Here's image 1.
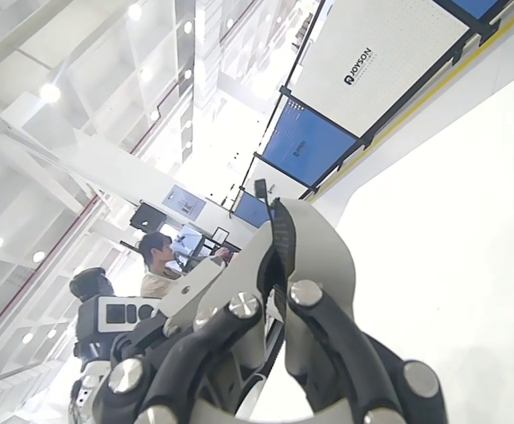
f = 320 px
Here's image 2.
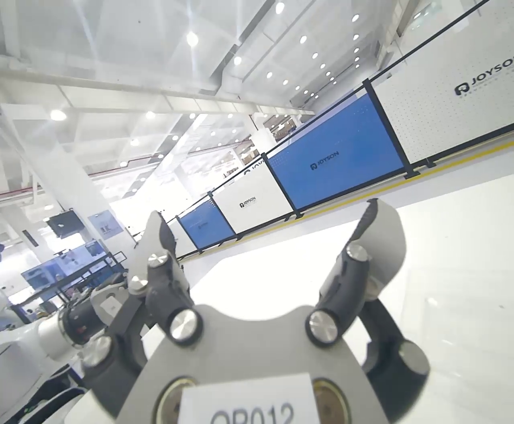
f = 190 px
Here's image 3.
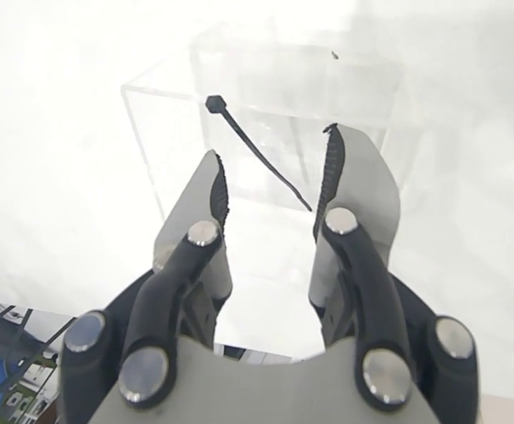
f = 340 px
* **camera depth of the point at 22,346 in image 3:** 9 ft
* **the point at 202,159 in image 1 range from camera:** 26 ft
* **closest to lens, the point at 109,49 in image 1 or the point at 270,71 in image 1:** the point at 109,49 in image 1
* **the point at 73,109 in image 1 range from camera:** 20 ft
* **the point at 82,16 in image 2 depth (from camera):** 12 ft
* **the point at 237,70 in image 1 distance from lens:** 26 ft
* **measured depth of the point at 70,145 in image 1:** 17 ft
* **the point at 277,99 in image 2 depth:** 30 ft
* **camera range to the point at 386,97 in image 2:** 6 ft
